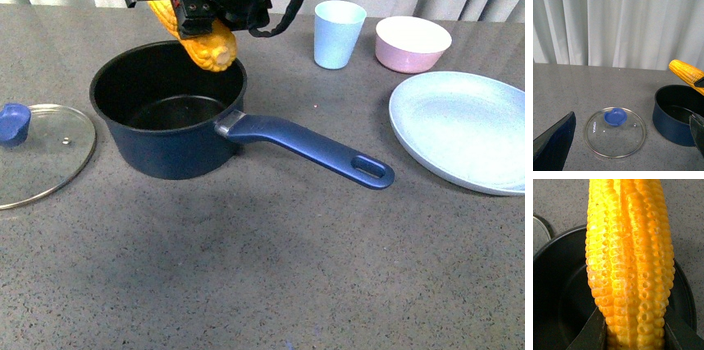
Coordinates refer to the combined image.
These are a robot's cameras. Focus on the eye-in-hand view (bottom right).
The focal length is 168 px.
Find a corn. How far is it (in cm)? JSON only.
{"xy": [629, 254], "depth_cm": 7.3}
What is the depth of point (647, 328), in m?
0.07
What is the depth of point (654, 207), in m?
0.08
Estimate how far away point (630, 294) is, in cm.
7.1
